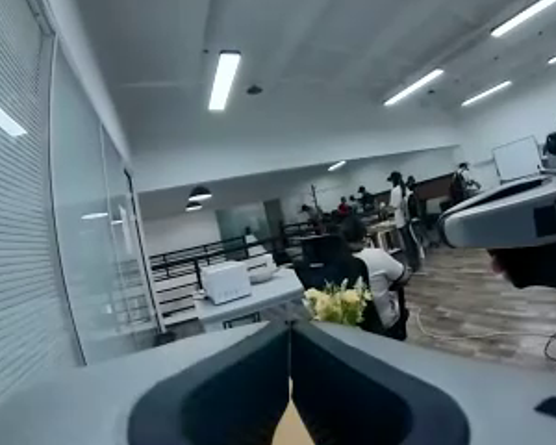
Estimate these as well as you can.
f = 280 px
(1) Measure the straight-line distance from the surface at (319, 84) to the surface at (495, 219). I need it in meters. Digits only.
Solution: 5.569
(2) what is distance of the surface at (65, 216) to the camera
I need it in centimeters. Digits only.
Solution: 113.2
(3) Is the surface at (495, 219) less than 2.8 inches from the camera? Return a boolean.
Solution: False
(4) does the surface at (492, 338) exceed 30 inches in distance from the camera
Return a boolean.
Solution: True
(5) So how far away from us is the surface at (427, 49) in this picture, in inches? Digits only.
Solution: 164.8
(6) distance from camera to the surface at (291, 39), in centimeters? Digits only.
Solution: 346.8
